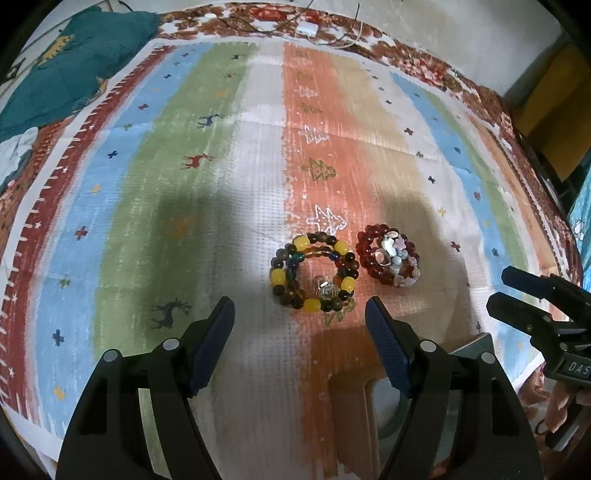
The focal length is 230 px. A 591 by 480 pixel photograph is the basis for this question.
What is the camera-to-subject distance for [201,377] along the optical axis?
6.7cm

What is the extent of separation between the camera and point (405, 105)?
409mm

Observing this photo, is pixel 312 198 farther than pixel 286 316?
Yes

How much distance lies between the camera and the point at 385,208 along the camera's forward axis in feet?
0.838

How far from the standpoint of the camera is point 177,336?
149mm

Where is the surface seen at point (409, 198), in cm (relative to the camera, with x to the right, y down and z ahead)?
(14.6, -6.2, 27.5)

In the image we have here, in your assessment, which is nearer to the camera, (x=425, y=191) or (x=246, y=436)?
(x=246, y=436)

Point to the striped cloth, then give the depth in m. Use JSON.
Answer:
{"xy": [147, 184], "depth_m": 0.198}

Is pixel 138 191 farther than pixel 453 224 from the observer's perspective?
No

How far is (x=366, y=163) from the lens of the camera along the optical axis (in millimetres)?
282

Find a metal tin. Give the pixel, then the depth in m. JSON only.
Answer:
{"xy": [476, 341], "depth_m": 0.136}

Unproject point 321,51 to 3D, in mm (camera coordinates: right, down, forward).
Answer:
(58, -517, 445)

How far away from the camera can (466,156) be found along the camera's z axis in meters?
0.391

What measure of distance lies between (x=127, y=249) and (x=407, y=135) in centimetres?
44.7

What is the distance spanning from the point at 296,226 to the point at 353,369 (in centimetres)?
14.3

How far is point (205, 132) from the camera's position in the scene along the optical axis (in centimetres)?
24.4

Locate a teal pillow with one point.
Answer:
(70, 70)

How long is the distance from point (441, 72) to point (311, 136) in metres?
0.885

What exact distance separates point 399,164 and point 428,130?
0.194 meters

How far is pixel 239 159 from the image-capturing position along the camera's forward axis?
0.775 ft
